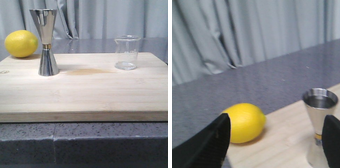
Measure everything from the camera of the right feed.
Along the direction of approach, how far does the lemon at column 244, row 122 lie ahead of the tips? I'd say 0.146 m.
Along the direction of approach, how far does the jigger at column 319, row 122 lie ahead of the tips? I'd say 0.096 m.
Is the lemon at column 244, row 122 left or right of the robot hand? From what I can see, left.
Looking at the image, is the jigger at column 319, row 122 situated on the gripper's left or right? For the jigger at column 319, row 122, it's right.
